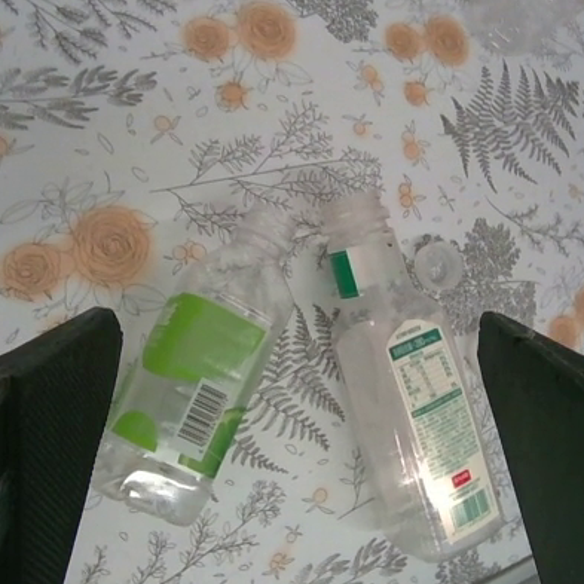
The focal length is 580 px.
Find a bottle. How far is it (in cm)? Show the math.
Position in the image: (394, 346)
Edges: (354, 194), (449, 556)
Apparent span = √((449 − 354)² + (556 − 194)²) = 374 px
Physical span ≈ 20.0 cm
Distance = focal length × physical span ÷ apparent span = 580 × 20.0 ÷ 374 = 31.0 cm
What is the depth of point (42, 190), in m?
0.306
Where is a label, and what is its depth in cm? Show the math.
Position in the image: (456, 483)
Edges: (412, 319), (471, 531)
Apparent span = √((471 − 412)² + (531 − 319)²) = 220 px
Physical span ≈ 11.5 cm
Distance = focal length × physical span ÷ apparent span = 580 × 11.5 ÷ 220 = 30.3 cm
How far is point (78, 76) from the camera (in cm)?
32.3
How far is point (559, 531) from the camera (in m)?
0.104
